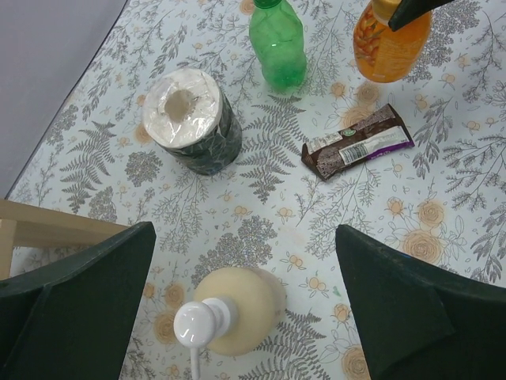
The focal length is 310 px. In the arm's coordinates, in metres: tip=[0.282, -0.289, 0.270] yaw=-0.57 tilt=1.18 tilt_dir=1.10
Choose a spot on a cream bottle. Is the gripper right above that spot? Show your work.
Cream bottle: pixel (239, 304)
Going straight down, the gripper lands at: (293, 263)
Offset right in the image ≈ -0.034 m
Offset up in the image ≈ -0.041 m
Image right, in the arm's axes = (cos(yaw), sin(yaw)) = (cos(-0.57), sin(-0.57)) = (0.842, -0.540)
Image up, in the arm's axes = (-sin(yaw), cos(yaw)) = (0.540, 0.842)
Move = offset right × image right + offset up × image up = -0.034 × (0.842, -0.540) + (-0.041) × (0.540, 0.842) = (-0.051, -0.016) m
Target = tip + move = (0.282, -0.289) + (-0.051, -0.016) = (0.231, -0.305) m
Length of the move = √((-0.051)² + (-0.016)²) = 0.053 m
Lined up (within 0.02 m)? 0.053 ≥ 0.02, so no
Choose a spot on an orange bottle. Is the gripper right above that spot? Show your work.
Orange bottle: pixel (387, 55)
Going straight down, the gripper lands at: (293, 263)
Offset right in the image ≈ 0.107 m
Offset up in the image ≈ 0.183 m
Image right, in the arm's axes = (cos(yaw), sin(yaw)) = (cos(-0.57), sin(-0.57)) = (0.842, -0.540)
Image up, in the arm's axes = (-sin(yaw), cos(yaw)) = (0.540, 0.842)
Move = offset right × image right + offset up × image up = 0.107 × (0.842, -0.540) + 0.183 × (0.540, 0.842) = (0.189, 0.096) m
Target = tip + move = (0.282, -0.289) + (0.189, 0.096) = (0.471, -0.193) m
Length of the move = √(0.189² + 0.096²) = 0.212 m
Lined up (within 0.02 m)? 0.212 ≥ 0.02, so no
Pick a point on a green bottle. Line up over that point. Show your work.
Green bottle: pixel (277, 31)
Going straight down, the gripper lands at: (293, 263)
Offset right in the image ≈ 0.003 m
Offset up in the image ≈ 0.237 m
Image right, in the arm's axes = (cos(yaw), sin(yaw)) = (cos(-0.57), sin(-0.57)) = (0.842, -0.540)
Image up, in the arm's axes = (-sin(yaw), cos(yaw)) = (0.540, 0.842)
Move = offset right × image right + offset up × image up = 0.003 × (0.842, -0.540) + 0.237 × (0.540, 0.842) = (0.131, 0.198) m
Target = tip + move = (0.282, -0.289) + (0.131, 0.198) = (0.413, -0.091) m
Length of the move = √(0.131² + 0.198²) = 0.237 m
Lined up before moving (within 0.02 m)? 0.237 ≥ 0.02, so no
